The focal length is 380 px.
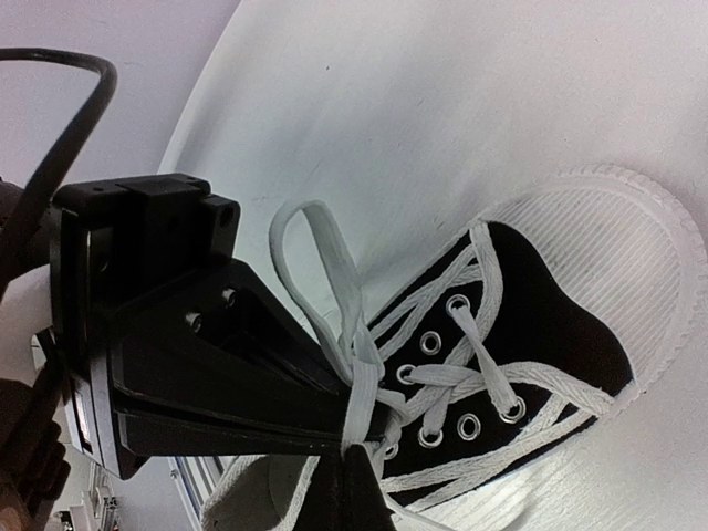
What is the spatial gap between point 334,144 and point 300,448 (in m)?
0.206

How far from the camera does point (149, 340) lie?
85 mm

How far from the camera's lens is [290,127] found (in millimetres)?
299

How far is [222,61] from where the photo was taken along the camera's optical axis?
45.7cm

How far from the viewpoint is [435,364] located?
0.120 metres

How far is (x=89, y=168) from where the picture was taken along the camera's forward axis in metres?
0.523

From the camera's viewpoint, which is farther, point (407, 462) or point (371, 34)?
point (371, 34)

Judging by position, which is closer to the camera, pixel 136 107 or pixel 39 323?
pixel 39 323

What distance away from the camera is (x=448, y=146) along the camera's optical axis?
189mm

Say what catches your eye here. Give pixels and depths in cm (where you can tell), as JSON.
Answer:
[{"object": "shoe", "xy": [553, 321], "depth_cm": 10.3}, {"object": "lace strand", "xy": [356, 387]}]

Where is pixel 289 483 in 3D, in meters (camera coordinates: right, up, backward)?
(-0.031, -0.118, -0.183)

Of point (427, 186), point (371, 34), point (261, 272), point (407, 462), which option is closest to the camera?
point (407, 462)

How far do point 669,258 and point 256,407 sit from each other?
0.402 ft

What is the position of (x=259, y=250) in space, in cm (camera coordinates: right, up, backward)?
(-7.0, 1.2, -30.2)

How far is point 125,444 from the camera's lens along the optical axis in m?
0.095

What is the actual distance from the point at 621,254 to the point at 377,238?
0.457 feet

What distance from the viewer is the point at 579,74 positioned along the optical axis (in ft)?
0.458

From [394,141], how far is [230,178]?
205mm
